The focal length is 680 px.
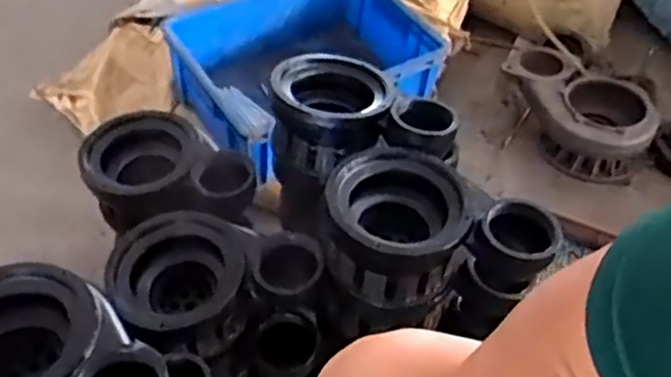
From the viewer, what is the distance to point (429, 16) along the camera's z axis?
1.308 meters

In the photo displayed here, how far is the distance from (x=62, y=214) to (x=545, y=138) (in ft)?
2.762

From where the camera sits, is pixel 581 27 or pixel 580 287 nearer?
pixel 580 287

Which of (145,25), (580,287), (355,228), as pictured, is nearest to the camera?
(580,287)

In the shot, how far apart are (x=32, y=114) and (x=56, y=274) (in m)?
0.791

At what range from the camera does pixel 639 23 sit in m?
1.436

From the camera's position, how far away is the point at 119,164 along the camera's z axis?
0.845 metres

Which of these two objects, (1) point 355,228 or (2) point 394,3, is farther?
(2) point 394,3

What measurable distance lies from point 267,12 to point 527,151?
524 mm

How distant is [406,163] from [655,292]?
0.422m

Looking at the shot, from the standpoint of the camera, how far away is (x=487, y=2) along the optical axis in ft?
4.623

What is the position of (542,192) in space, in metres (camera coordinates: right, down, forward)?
(0.358, 0.006, 1.177)

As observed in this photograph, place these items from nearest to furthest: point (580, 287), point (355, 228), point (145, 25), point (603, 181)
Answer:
point (580, 287)
point (355, 228)
point (603, 181)
point (145, 25)

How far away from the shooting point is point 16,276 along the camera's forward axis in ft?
1.979

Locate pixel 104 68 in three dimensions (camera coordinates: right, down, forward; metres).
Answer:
(-0.412, -0.214, 1.219)

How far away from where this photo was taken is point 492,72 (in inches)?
53.88

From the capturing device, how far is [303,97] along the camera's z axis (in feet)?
2.752

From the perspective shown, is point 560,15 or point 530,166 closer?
point 530,166

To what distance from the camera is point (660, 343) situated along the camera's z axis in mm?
296

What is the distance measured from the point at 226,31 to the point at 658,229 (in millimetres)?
983

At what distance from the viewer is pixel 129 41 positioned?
49.95 inches

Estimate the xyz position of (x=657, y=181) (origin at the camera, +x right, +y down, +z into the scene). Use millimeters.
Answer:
(551, -13, 1163)

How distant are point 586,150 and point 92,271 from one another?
0.806 m
